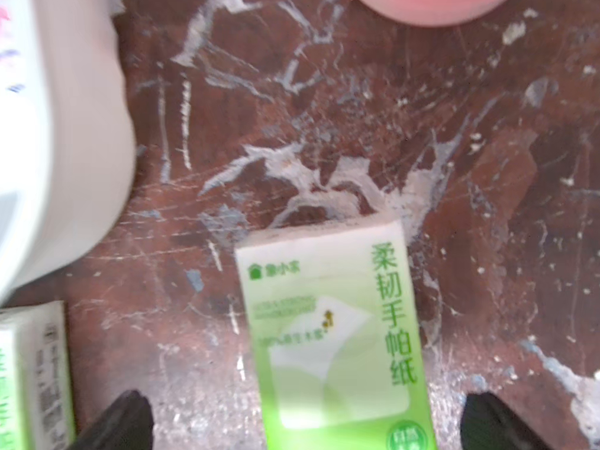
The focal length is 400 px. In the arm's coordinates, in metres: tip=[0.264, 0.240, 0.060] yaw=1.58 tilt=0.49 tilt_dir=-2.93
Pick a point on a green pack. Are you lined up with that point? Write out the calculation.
Green pack: pixel (328, 286)
Spot straight below the gripper: (317, 358)
Gap right in the picture ≈ 0.003 m
Gap up in the picture ≈ 0.021 m
Picture right, in the arm's axes = (cos(yaw), sin(yaw)) = (cos(1.58), sin(1.58)) = (-0.009, 1.000)
Picture up, in the arm's axes = (-sin(yaw), cos(yaw)) = (-1.000, -0.009)
Move = gap right · picture right + gap up · picture up = 0.003 · (-0.009, 1.000) + 0.021 · (-1.000, -0.009) = (-0.021, 0.003) m
Target = tip + move = (0.264, 0.240) + (-0.021, 0.003) = (0.243, 0.243) m
Distance to move = √((-0.021)² + 0.003²) = 0.021 m
Lined up (within 0.02 m)? 0.021 ≥ 0.02, so no
